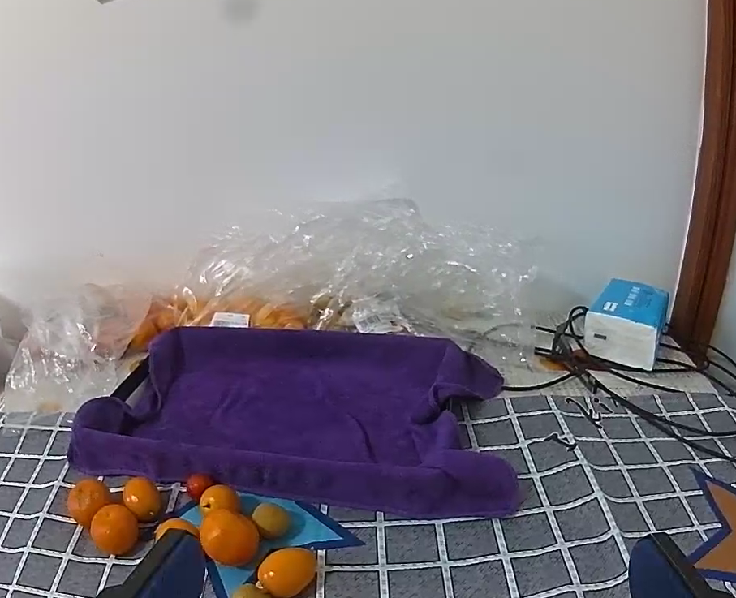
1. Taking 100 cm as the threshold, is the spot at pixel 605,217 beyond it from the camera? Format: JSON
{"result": false}
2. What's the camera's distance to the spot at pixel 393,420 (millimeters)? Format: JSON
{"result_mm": 438}
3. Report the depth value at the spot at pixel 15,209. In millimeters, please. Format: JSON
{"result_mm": 650}
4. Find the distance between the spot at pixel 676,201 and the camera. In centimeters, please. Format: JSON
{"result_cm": 60.5}
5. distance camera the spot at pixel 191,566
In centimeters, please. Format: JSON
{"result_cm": 9.7}
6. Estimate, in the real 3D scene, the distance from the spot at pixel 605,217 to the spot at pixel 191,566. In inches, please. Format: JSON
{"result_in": 26.2}
